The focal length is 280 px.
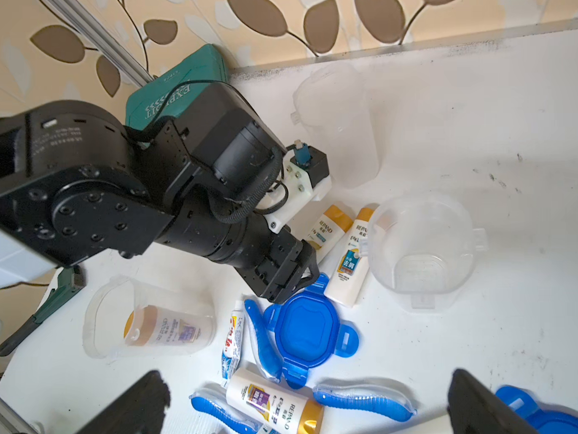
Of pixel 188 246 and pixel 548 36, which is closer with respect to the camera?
pixel 188 246

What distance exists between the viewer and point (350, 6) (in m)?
0.467

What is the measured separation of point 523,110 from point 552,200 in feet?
0.401

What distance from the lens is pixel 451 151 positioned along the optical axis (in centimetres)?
37.1

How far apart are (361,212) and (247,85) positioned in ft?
1.278

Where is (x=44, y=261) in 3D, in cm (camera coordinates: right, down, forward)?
(-15.1, 2.6, 18.2)

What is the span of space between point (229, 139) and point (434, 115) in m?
0.336

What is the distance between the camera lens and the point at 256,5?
0.518 meters

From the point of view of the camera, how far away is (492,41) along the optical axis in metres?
0.411

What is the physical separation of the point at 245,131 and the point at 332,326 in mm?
244

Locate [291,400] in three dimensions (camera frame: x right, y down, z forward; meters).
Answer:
(0.004, 0.194, 0.316)

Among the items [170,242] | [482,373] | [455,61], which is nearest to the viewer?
[170,242]

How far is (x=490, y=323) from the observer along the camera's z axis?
11.08 inches

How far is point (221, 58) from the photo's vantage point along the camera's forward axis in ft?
2.020

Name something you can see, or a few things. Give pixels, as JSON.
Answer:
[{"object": "clear jar", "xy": [420, 245]}]

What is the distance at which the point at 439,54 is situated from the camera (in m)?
0.441

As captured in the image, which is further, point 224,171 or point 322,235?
point 322,235

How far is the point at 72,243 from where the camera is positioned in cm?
18.3
